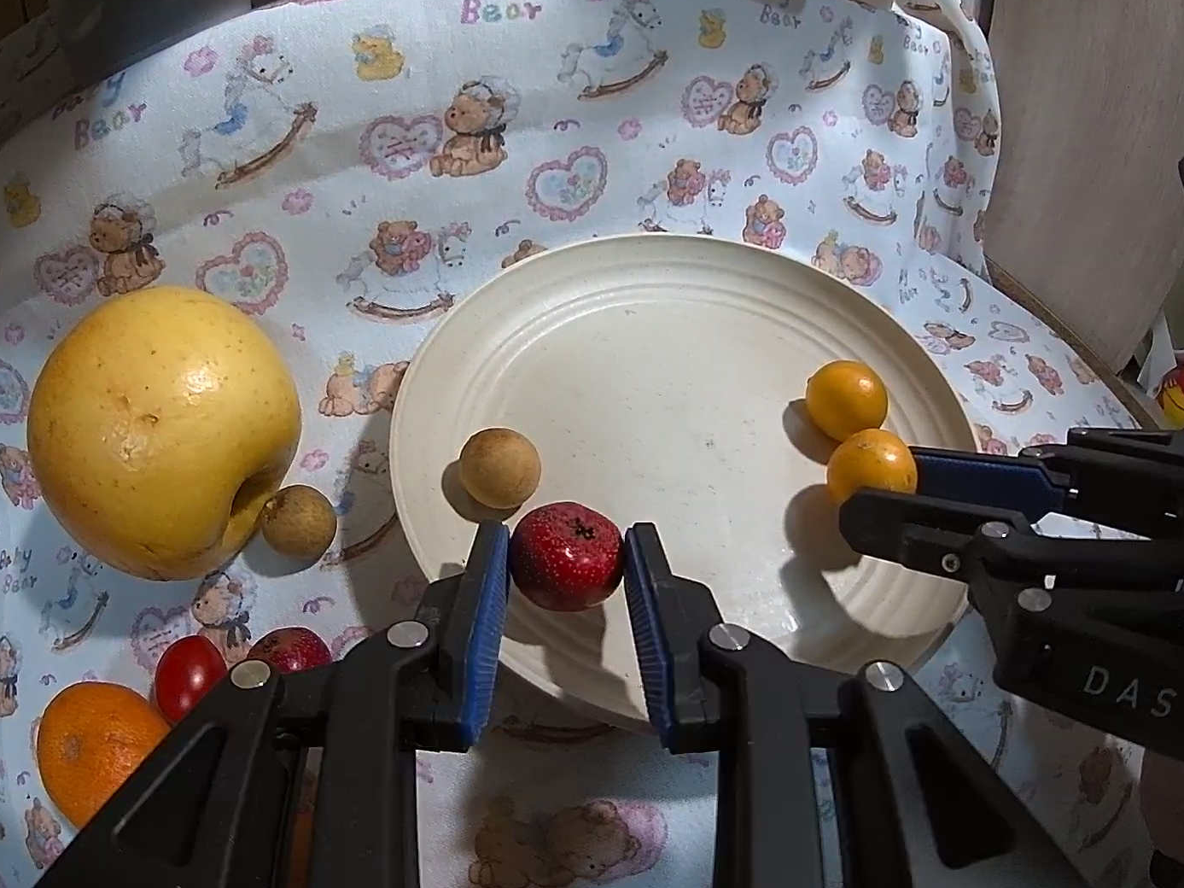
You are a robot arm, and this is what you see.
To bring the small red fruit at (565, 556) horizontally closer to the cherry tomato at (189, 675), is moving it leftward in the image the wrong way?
no
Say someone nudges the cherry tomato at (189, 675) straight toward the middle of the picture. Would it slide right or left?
right
